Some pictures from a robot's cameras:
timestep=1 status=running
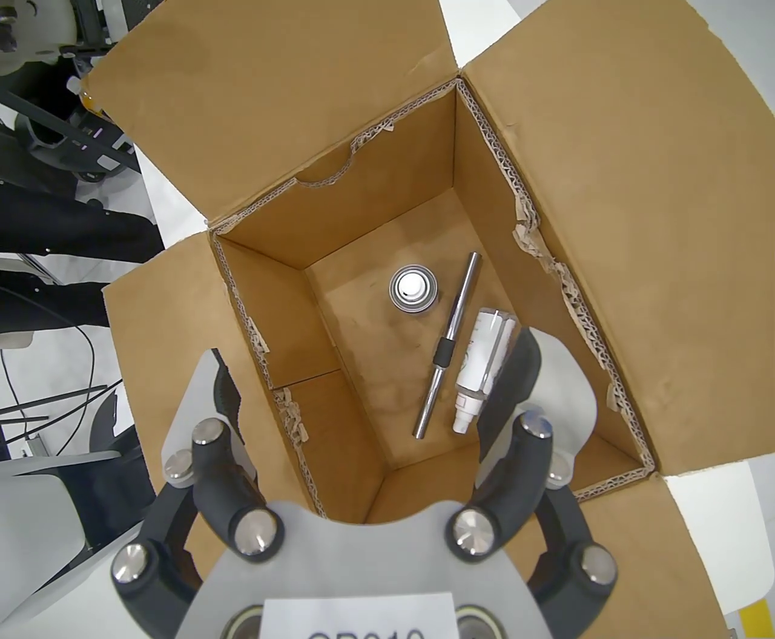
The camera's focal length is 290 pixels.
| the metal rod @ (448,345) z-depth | 335 millimetres |
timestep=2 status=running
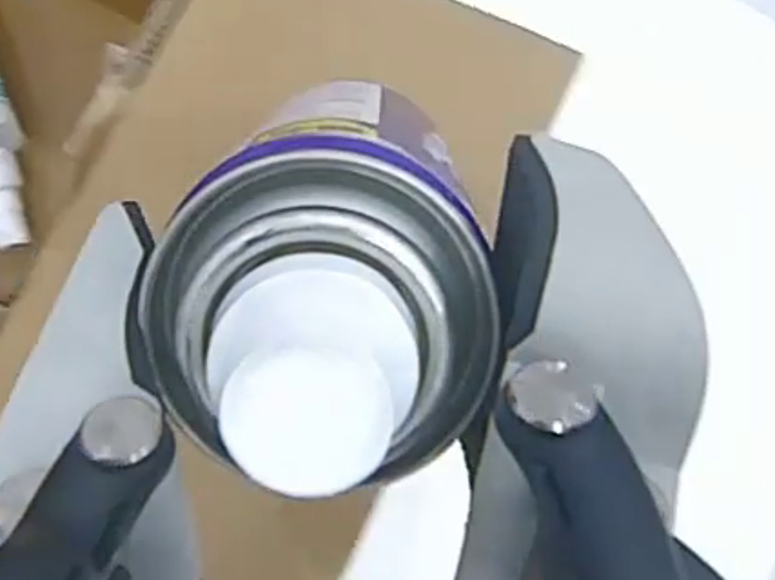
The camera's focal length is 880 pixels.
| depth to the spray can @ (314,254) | 96 millimetres |
